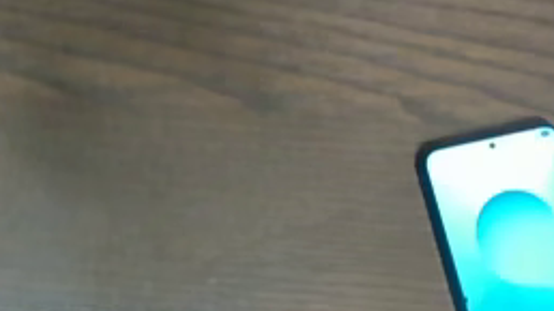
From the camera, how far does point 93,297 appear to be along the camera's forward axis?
1.006ft

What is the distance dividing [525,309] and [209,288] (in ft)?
0.483

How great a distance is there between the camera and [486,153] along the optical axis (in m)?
0.364

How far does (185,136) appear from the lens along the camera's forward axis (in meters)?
0.332

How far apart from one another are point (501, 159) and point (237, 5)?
0.148m

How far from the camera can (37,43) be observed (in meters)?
0.319

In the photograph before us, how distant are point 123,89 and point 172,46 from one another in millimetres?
33

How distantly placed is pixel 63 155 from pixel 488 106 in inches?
8.43

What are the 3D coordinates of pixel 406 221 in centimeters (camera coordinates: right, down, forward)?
(5.9, 3.2, 35.6)

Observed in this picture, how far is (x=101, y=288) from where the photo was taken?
1.012 ft

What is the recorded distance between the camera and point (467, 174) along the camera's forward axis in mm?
360

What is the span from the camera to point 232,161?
13.26 inches

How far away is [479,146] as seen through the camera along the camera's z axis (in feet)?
1.195

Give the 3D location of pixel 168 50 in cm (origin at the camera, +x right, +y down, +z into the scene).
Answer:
(-5.4, -5.1, 33.8)

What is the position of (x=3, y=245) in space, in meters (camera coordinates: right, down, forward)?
(-0.123, 0.041, 0.299)

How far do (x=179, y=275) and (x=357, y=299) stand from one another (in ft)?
0.278

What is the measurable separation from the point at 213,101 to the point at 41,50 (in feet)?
0.284

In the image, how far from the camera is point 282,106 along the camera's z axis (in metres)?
0.349
